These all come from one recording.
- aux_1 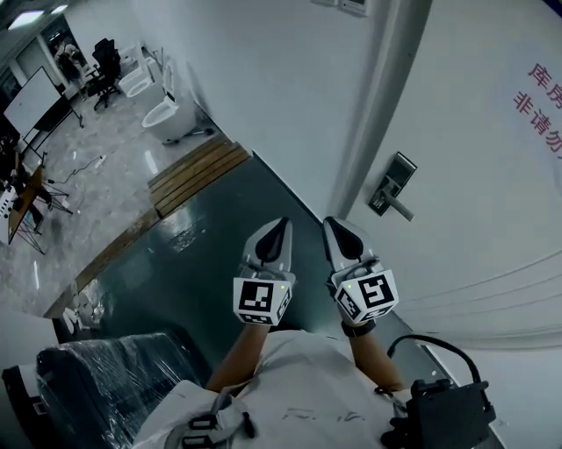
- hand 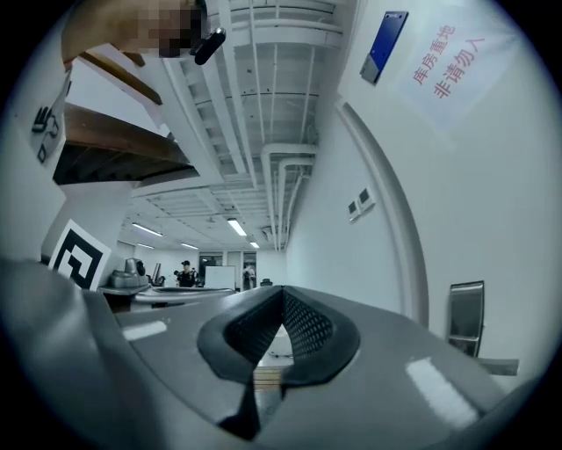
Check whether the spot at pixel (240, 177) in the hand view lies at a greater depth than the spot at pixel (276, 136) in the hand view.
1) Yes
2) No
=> 1)
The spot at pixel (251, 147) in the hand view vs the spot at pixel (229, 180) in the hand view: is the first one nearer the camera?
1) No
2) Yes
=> 2)
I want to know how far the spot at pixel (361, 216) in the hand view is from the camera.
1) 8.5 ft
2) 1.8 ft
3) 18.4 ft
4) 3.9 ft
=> 2)
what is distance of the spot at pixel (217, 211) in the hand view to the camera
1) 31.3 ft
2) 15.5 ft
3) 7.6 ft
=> 3)
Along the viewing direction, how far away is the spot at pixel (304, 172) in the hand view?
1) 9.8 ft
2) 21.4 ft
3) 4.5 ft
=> 3)
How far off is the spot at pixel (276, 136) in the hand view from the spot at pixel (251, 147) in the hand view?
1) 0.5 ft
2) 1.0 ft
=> 2)
